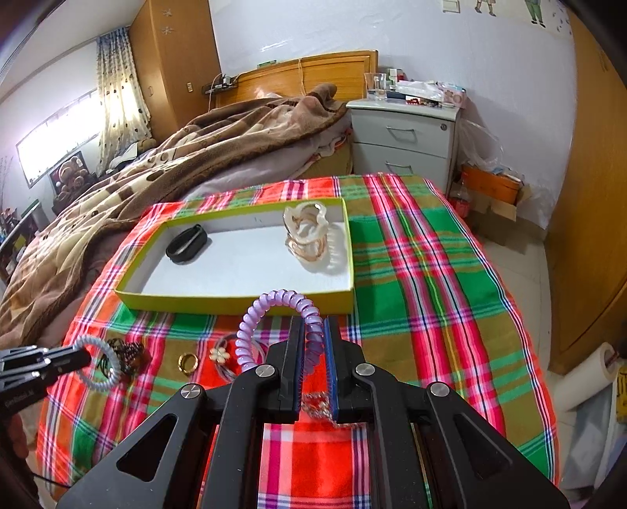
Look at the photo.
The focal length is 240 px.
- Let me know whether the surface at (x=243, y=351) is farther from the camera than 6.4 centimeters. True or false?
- True.
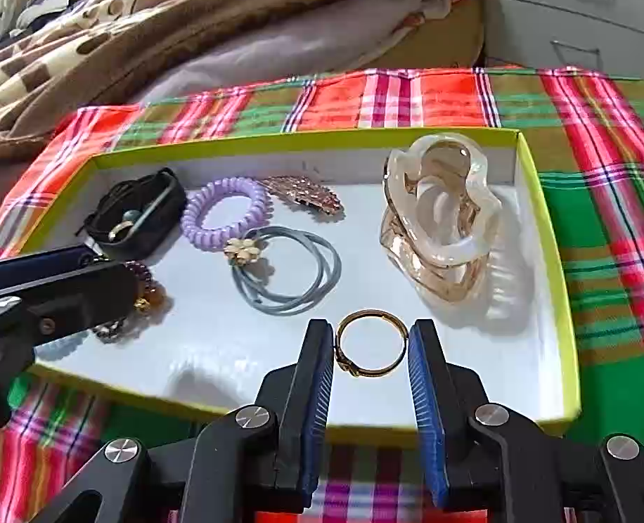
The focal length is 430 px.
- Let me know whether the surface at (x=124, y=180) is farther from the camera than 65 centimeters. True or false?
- False.
